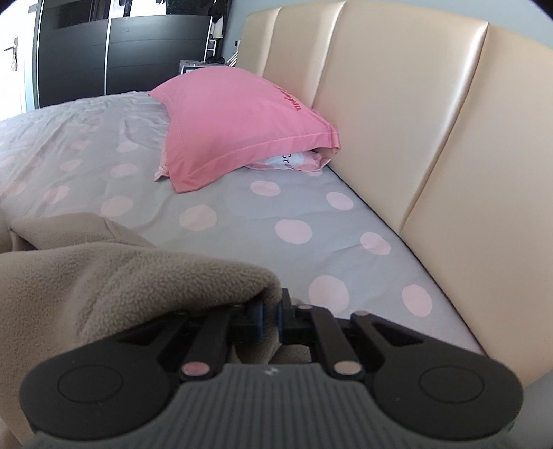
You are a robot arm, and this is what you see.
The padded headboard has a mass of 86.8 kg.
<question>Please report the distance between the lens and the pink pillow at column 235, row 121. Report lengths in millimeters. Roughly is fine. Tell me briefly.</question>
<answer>Somewhere near 609 mm.</answer>
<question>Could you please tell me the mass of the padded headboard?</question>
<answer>86.8 kg</answer>
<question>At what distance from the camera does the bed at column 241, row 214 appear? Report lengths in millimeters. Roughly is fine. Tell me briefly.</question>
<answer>Around 519 mm.</answer>
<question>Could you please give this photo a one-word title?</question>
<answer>Bedroom</answer>
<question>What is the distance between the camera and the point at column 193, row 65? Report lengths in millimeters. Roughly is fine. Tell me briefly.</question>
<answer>I'd say 1342 mm.</answer>
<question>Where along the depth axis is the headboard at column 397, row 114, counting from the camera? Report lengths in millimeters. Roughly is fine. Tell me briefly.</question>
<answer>About 499 mm.</answer>
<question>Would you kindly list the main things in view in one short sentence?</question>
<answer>A bed with a spotted sheet, a pink pillow, a beige blanket, a padded headboard and a black gripper are in view.</answer>
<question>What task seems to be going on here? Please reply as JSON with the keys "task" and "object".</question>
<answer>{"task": "handling bedding on a bed", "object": "beige blanket"}</answer>
